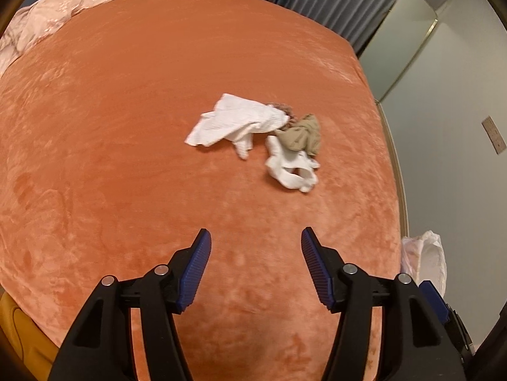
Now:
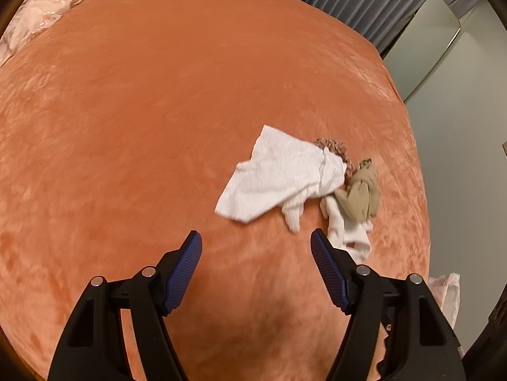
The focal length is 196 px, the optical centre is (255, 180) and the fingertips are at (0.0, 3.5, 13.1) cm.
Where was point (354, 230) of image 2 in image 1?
[294, 159]
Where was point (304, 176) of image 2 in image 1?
[247, 118]
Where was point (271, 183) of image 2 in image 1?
[224, 122]
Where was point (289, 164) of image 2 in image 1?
[237, 111]
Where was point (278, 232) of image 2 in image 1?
[231, 159]
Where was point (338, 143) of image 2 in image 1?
[285, 105]
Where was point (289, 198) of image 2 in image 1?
[236, 131]
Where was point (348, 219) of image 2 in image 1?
[287, 150]
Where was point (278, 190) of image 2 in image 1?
[229, 127]
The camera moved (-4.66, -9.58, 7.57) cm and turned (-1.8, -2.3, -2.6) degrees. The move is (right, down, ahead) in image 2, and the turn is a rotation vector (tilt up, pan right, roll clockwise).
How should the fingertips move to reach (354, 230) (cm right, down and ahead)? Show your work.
Same point in image 1: (294, 159)
Lens distortion: too large to triangulate
Depth ≈ 20.8 cm
Right of the camera ≈ 11.9 cm
Down from the camera ≈ 6.0 cm
From the fingertips = (right, down, depth) − fingertips = (11.9, 6.0, 20.8) − (0.0, 3.5, 13.1) = (11.9, 2.5, 7.7) cm
Between the fingers? no
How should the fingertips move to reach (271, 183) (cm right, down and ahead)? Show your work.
Same point in image 1: (224, 122)
Lens distortion: small
Without the rotation = (224, 122) rotated by (1.8, 2.3, 2.6) degrees = (235, 114)
Shift in y = 114 − 183 = -69 px
Pixels from centre = 114 − 180 = -66 px
Depth = (focal length × move down − pixels from centre × move ahead) / shift = (196 × (-9.58) − (-66) × 7.57) / (-69) = (-1877.68 − (-499.62)) / (-69) = -1378.06 / (-69) = 20.0 cm
Right of the camera = (x − centre x) × depth / focal length = (271 − 255) × 20.0 / 196 = 1.6 cm
Down from the camera = (y − centre y) × depth / focal length = (183 − 180) × 20.0 / 196 = 0.3 cm
From the fingertips = (right, down, depth) − fingertips = (1.6, 0.3, 20.0) − (0.0, 3.5, 13.1) = (1.6, -3.2, 6.9) cm
Between the fingers? no
